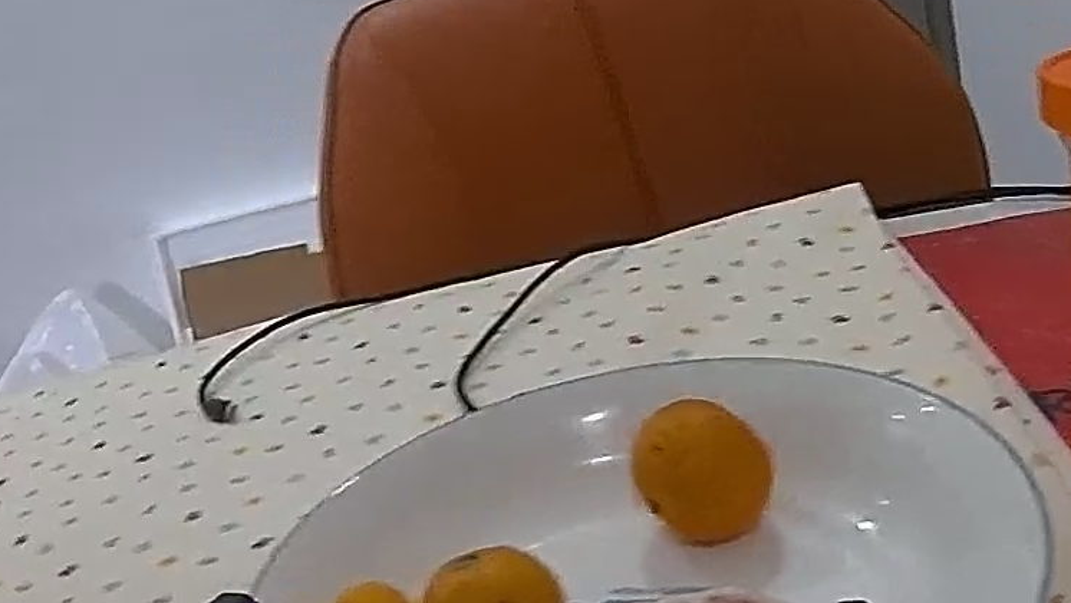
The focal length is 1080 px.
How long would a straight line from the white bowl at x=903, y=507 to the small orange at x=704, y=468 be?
0.06 meters
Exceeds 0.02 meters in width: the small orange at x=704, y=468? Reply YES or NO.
YES
